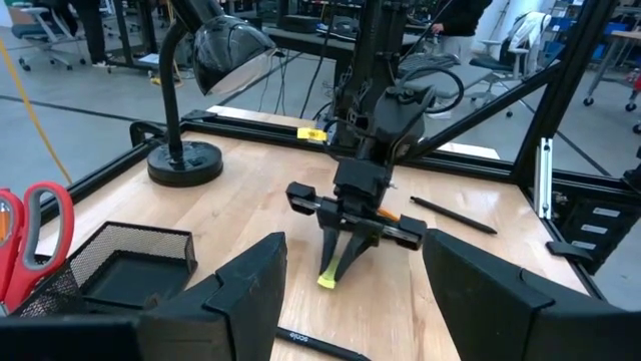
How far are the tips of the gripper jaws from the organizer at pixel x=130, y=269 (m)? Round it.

0.37 m

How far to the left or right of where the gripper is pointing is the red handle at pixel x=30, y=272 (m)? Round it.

0.24 m to the left

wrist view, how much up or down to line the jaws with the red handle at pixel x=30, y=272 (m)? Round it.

0.09 m down

